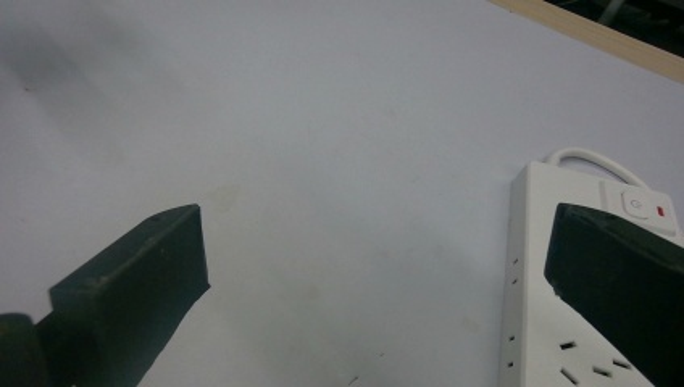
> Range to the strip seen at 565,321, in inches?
approx. 6.6in
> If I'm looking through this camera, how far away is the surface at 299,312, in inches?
approx. 7.5in
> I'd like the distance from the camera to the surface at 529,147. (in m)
approx. 0.268m
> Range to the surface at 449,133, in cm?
approx. 27.3cm
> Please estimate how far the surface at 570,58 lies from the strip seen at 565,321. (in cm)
approx. 28.2cm
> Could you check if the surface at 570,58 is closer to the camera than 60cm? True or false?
true
